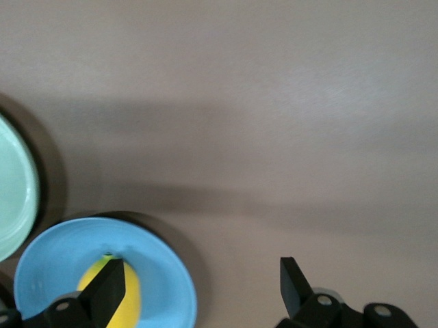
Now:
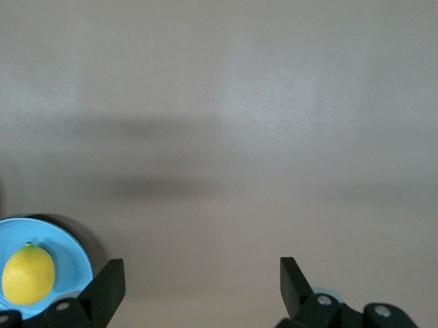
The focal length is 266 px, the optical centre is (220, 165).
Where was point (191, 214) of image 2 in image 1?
[340, 224]
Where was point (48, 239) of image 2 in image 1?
[130, 248]
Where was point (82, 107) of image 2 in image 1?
[196, 54]
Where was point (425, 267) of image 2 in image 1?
out of view
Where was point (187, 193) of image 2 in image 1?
[340, 193]
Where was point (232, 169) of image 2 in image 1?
[414, 160]
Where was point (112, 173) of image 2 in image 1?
[231, 158]
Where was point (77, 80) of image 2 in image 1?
[192, 10]
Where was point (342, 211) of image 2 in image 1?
out of view
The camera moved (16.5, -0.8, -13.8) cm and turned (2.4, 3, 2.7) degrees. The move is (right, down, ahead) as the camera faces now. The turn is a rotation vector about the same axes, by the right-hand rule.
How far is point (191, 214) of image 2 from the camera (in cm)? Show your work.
In image 1: (340, 224)
Lens distortion: small
Without the rotation = (340, 224) rotated by (-2.4, -3, -2.7) degrees = (328, 229)
Parallax in x = 328 - 191 = 137 px
Pixels from centre = 328 - 220 = 108 px
Depth = (focal length × move right - pixels from centre × move ahead) / parallax = (266 × 16.5 - 108 × (-13.8)) / 137 = (4389 - (-1490.4)) / 137 = 5879.4 / 137 = 42.9 cm
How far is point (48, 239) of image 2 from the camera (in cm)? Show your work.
In image 1: (130, 248)
Lens distortion: small
Without the rotation = (130, 248) rotated by (-2.4, -3, -2.7) degrees = (117, 267)
Parallax in x = 117 - 48 = 69 px
Pixels from centre = 117 - 220 = -103 px
Depth = (focal length × move right - pixels from centre × move ahead) / parallax = (266 × 16.5 - (-103) × (-13.8)) / 69 = (4389 - 1421.4) / 69 = 2967.6 / 69 = 43.0 cm
